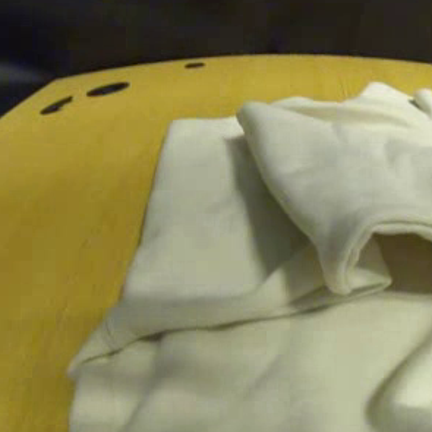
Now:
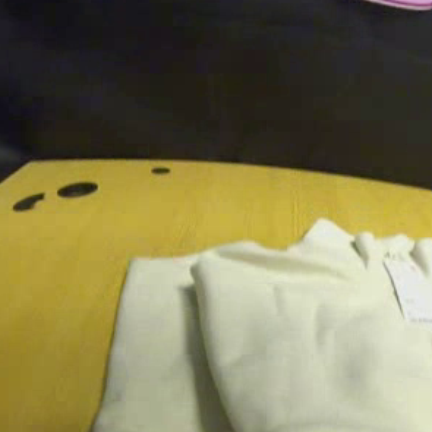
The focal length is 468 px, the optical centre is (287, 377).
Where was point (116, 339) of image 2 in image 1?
[156, 185]
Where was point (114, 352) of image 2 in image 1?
[154, 196]
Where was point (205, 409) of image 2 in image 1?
[261, 233]
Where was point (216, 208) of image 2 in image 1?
[258, 86]
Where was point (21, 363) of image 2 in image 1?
[50, 227]
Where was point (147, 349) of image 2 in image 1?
[191, 188]
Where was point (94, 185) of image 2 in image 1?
[125, 83]
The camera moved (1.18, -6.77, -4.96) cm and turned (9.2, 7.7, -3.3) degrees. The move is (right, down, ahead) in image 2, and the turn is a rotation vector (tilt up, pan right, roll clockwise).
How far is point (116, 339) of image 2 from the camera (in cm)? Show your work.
Same point in image 1: (156, 185)
Lens distortion: too large to triangulate
Depth: about 32.8 cm
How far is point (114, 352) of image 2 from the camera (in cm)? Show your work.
Same point in image 1: (154, 196)
Lens distortion: too large to triangulate
Depth: about 31.8 cm
